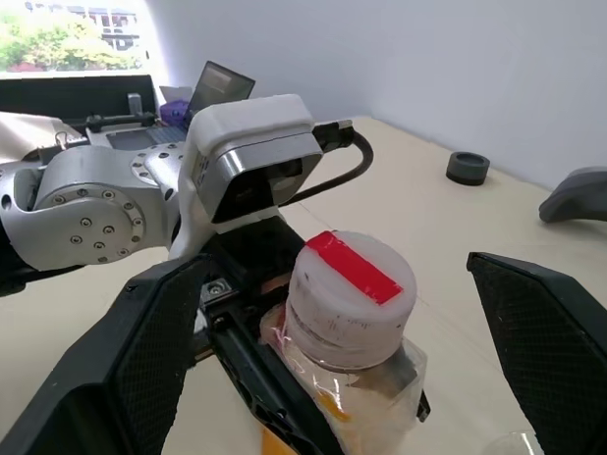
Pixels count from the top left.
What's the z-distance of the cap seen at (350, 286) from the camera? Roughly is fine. Around 12 centimeters.
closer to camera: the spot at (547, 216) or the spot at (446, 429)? The spot at (446, 429) is nearer.
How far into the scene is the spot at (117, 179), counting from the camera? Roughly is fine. Depth: 21 centimeters.
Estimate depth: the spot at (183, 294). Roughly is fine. 8 centimeters.
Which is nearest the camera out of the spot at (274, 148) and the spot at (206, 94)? The closer one is the spot at (274, 148).
